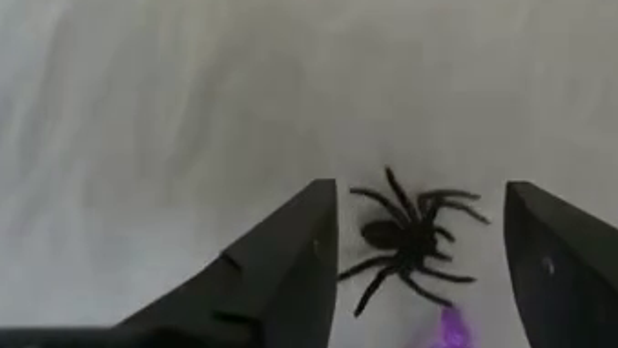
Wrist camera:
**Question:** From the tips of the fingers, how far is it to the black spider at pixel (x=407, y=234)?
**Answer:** 19 millimeters

